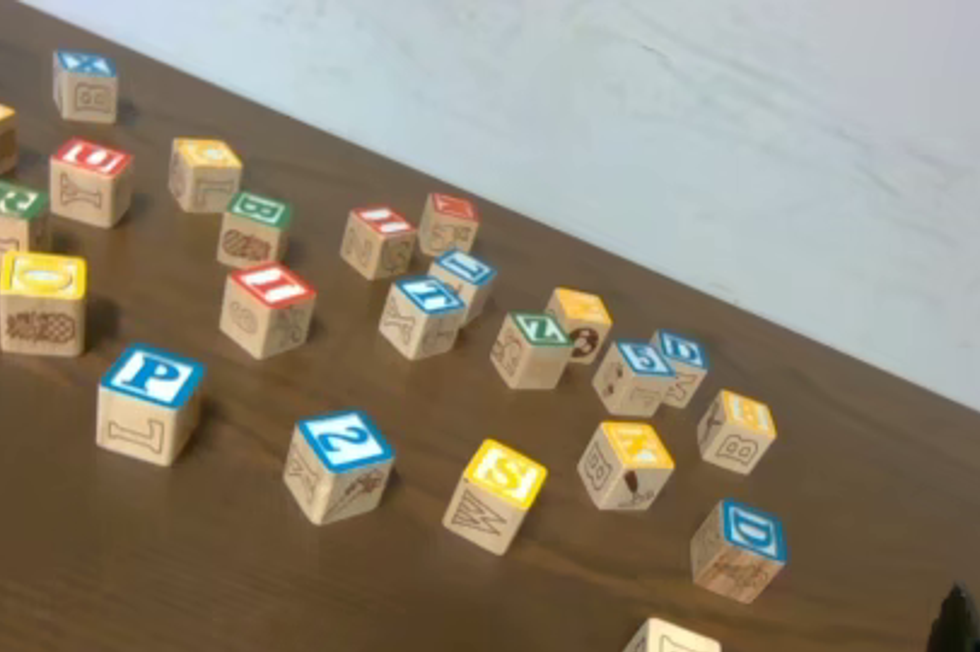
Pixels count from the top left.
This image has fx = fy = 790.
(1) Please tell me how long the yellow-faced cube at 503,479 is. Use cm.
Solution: 4.3 centimeters
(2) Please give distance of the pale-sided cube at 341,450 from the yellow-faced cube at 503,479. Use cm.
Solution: 6.6 centimeters
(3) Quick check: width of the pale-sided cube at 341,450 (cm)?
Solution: 4.4 centimeters
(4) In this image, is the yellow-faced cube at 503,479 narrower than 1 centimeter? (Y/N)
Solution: N
